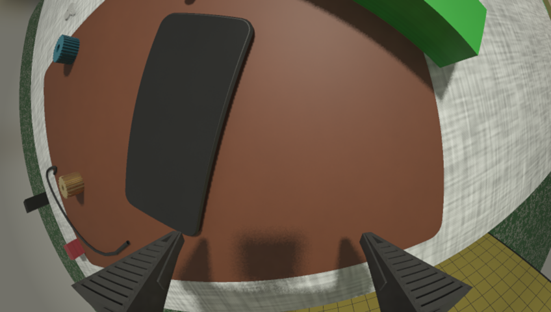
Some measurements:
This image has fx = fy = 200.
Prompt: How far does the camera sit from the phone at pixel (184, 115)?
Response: It's 10.6 cm away.

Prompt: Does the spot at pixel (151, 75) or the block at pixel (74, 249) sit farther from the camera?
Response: It's the block at pixel (74, 249).

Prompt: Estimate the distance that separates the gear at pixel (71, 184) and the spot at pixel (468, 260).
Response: 81.6 cm or so.

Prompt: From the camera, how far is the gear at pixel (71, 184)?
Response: The gear at pixel (71, 184) sits about 12.3 cm away.

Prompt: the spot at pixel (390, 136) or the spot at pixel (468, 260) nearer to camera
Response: It's the spot at pixel (390, 136).

